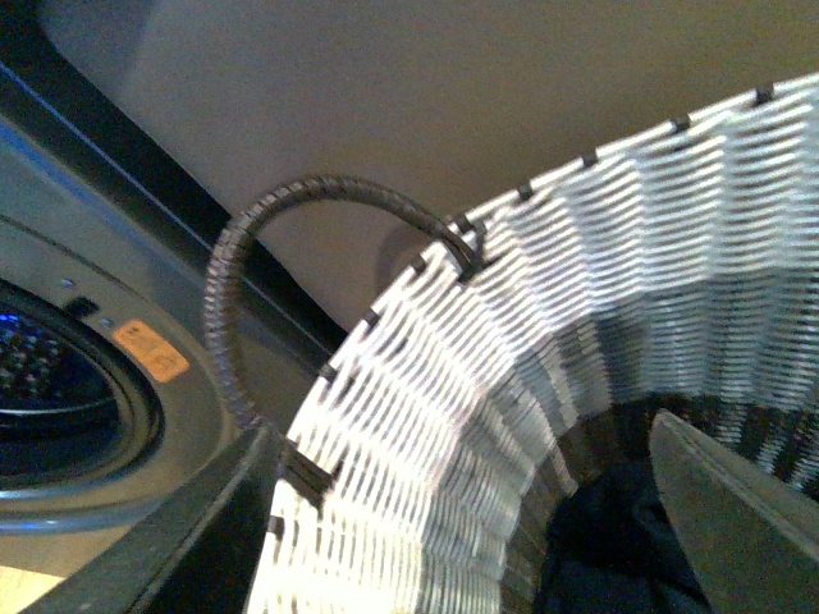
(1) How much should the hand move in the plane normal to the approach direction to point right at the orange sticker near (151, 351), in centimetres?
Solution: left 19.9, down 14.2
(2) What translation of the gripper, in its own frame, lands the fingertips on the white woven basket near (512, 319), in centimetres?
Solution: right 5.4, down 8.8, forward 19.1
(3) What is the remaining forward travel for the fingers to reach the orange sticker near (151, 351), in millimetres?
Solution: 233
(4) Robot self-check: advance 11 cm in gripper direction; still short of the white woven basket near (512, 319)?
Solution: yes
